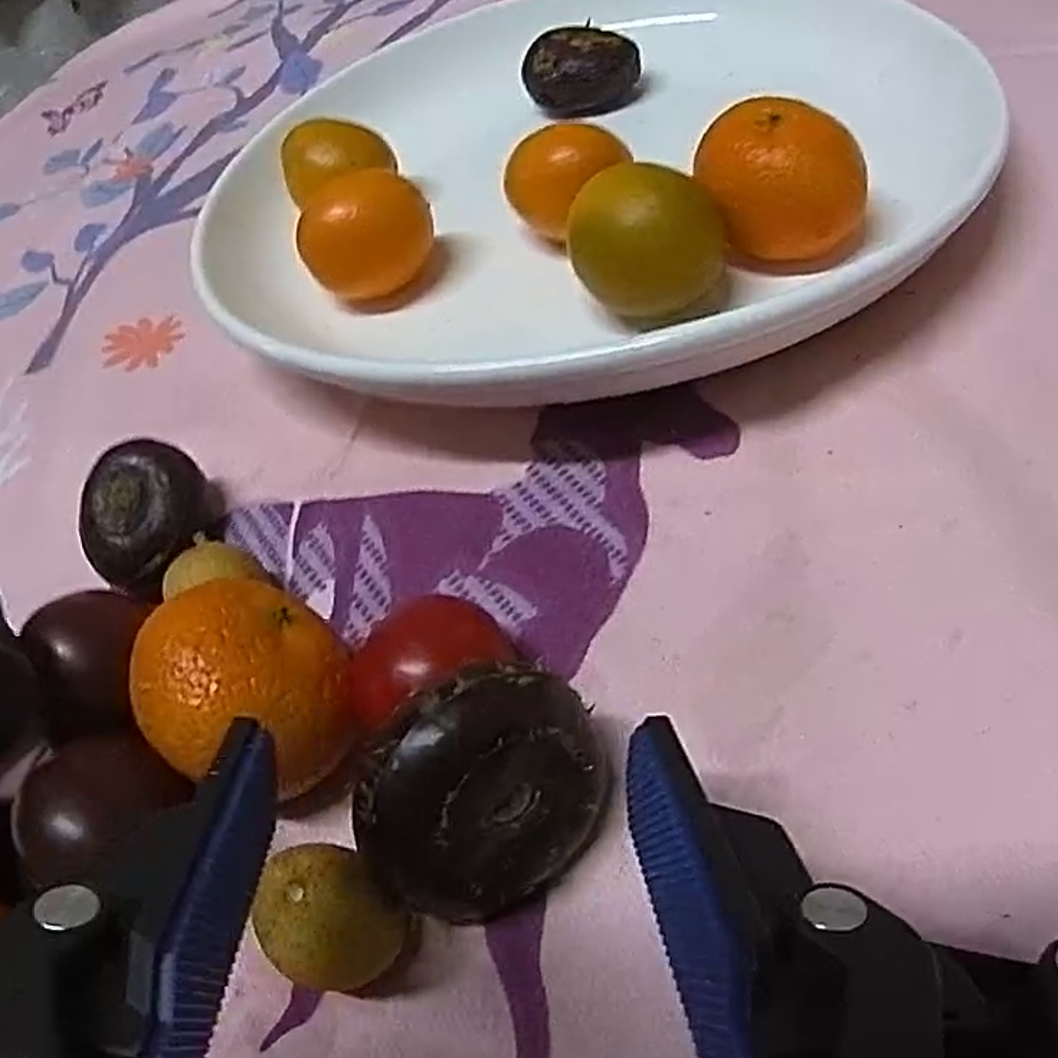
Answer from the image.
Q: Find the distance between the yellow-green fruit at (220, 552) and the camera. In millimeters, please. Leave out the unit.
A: 192
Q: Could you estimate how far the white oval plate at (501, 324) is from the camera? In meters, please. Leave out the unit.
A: 0.232
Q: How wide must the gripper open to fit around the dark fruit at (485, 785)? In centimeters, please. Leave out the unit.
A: 3.9
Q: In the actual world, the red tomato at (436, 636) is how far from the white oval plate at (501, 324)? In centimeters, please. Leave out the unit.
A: 11.0
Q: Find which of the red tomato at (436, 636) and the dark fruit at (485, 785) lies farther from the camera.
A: red tomato
